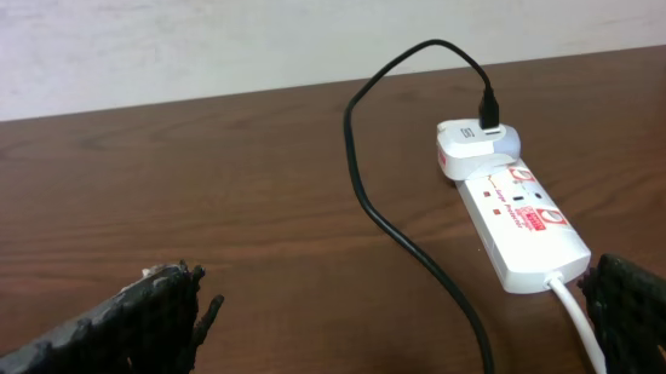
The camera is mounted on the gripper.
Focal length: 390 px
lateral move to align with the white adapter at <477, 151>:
7.6 cm to the right
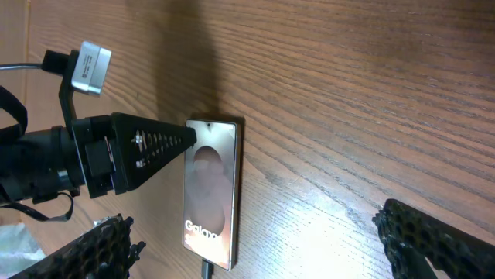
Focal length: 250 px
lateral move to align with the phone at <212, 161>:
3.7 cm to the left
